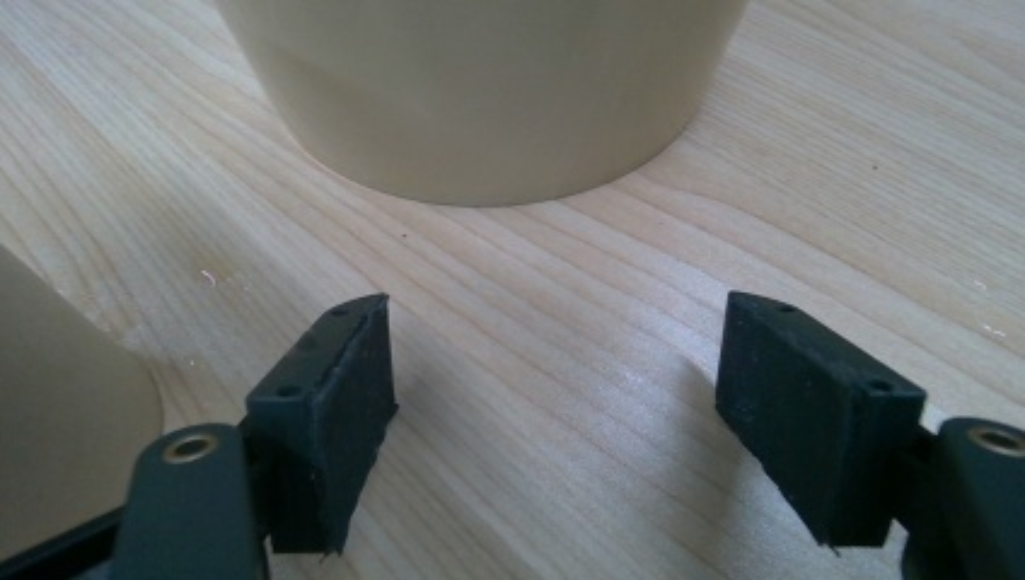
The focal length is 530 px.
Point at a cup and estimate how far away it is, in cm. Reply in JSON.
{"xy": [482, 102], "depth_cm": 10.3}
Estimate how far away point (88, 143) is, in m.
0.142
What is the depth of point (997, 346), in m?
0.111
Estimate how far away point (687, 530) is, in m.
0.094
